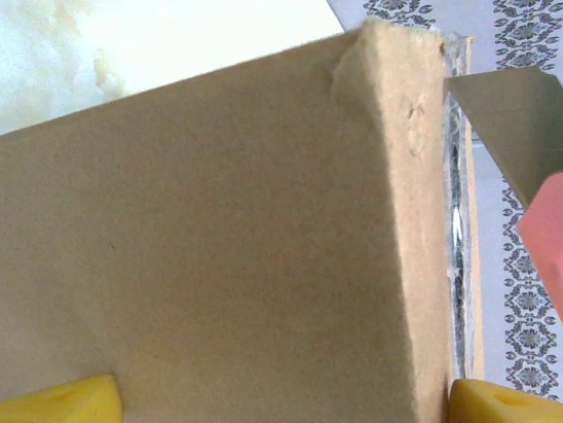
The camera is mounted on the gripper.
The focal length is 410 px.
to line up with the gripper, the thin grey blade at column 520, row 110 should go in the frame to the left.
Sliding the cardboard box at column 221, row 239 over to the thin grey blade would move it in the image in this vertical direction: up.
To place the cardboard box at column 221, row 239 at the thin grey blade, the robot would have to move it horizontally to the right in the image.
